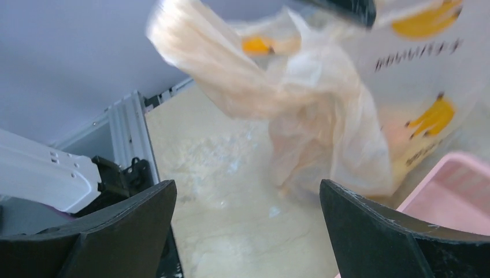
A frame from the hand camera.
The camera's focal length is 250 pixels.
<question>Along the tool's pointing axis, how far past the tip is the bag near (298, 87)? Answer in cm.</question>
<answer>Close to 6.7 centimeters.</answer>
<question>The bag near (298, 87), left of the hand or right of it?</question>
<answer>From what I can see, right.</answer>
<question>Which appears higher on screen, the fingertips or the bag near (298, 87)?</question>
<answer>In the 2D image, the bag near (298, 87) appears higher than the fingertips.</answer>
